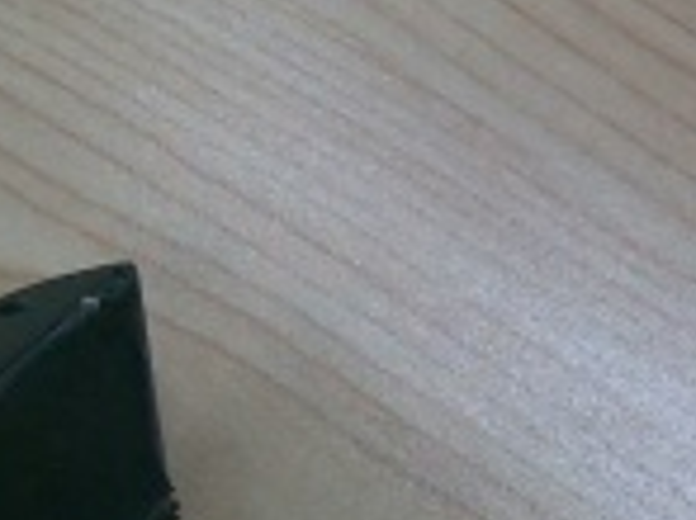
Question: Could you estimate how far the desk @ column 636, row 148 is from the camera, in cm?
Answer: 10.9 cm

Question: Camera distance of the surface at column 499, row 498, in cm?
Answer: 9.6 cm

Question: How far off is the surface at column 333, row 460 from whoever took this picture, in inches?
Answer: 4.0 in

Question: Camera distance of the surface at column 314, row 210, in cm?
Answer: 11.3 cm

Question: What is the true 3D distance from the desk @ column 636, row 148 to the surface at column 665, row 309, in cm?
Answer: 1.9 cm

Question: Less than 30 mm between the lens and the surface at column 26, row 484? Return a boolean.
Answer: false

